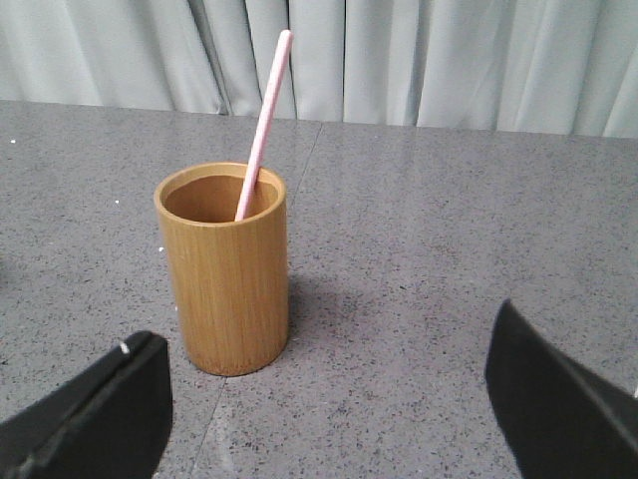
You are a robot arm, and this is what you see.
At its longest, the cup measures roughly 149 millimetres.
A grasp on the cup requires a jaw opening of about 75 millimetres.
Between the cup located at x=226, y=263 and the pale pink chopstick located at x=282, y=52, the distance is 139 millimetres.
